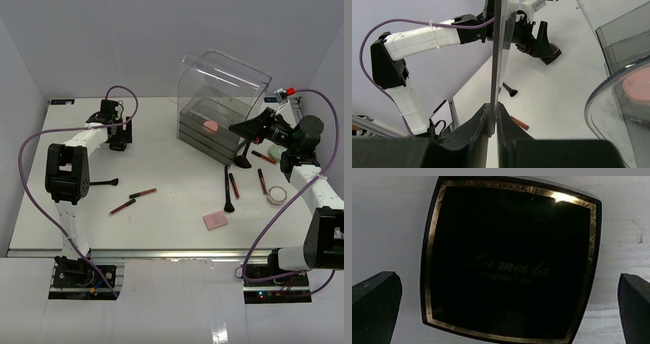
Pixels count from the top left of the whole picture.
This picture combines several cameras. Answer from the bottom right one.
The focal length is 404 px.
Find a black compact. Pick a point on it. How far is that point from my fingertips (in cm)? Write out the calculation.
Where the fingertips would meet: pixel (507, 282), depth ≈ 14.9 cm
Black compact: pixel (509, 244), depth ≈ 15.2 cm
Ahead = object depth - fingertip depth = 15.2 - 14.9 = 0.3 cm
Right of the fingertips ≈ 0.1 cm
Down from the fingertips ≈ -1.4 cm
Total distance = √(ahead² + right² + down²) = √(0.3² + 0.1² + (-1.4)²) = 1.4 cm
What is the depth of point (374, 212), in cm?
16.8
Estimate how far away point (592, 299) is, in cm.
17.5
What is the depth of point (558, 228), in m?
0.150
